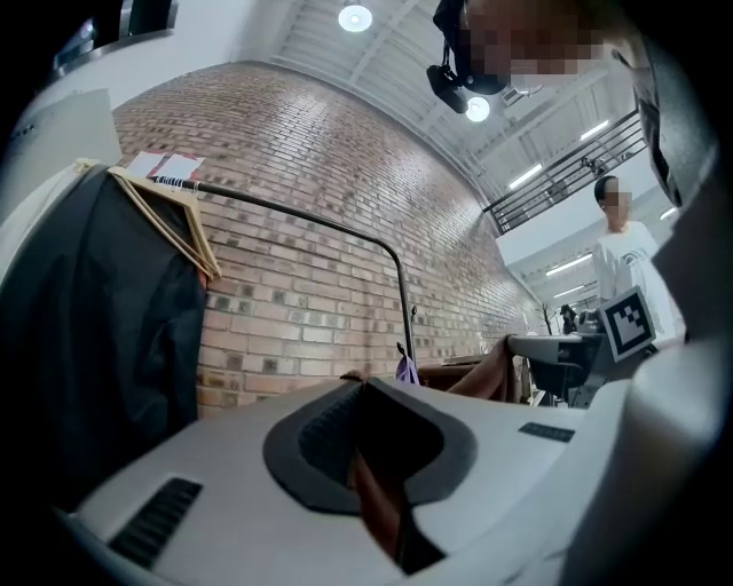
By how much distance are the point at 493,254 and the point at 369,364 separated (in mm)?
2798

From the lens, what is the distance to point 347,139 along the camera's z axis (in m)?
1.256

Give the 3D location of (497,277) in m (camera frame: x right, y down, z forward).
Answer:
(1.912, -0.163, 2.123)

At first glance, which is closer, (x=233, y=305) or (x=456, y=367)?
(x=233, y=305)

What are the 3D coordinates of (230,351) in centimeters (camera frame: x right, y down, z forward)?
(-41.7, 19.7, 44.1)

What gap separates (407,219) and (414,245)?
24.1 centimetres

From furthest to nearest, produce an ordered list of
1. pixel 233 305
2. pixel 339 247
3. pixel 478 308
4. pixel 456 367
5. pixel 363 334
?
1. pixel 478 308
2. pixel 339 247
3. pixel 363 334
4. pixel 456 367
5. pixel 233 305

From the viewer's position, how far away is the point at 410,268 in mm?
1033

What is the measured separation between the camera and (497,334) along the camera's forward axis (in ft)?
4.961

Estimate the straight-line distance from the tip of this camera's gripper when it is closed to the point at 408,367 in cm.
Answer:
44.4

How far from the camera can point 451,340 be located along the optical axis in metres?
1.030

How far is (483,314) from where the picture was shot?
4.732ft

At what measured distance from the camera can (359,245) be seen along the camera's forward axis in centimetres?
87.3

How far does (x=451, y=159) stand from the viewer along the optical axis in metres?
3.530

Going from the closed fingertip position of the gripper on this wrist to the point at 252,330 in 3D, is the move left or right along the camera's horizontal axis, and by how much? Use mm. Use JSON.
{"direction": "left", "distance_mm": 376}

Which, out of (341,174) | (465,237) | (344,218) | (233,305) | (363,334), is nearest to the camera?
(233,305)

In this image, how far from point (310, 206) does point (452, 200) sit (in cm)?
219.0

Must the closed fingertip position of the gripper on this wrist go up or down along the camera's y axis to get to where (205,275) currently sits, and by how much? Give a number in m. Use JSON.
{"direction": "up", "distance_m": 0.097}

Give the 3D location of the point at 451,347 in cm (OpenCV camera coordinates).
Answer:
(56.0, 37.8, 101.0)

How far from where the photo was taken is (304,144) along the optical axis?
0.934m

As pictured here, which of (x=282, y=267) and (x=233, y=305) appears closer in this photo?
(x=233, y=305)

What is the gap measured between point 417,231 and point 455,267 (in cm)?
48.1

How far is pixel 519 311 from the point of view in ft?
7.893

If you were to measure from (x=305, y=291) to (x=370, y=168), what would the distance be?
3.858 feet

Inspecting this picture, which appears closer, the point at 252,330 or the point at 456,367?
the point at 252,330

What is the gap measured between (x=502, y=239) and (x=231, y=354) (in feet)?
13.429

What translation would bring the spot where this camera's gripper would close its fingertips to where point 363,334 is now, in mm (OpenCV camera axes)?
(-13, 141, 604)
